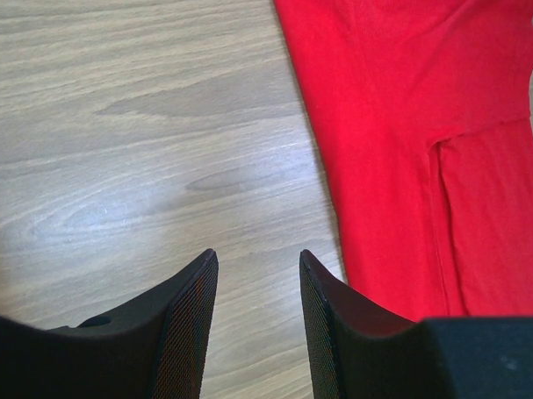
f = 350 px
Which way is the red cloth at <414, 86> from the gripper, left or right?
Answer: Right.
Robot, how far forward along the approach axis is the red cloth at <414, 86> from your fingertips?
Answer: 0.215 meters.
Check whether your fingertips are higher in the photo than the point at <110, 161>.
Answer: No.
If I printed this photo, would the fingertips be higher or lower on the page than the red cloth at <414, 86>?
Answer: Lower.
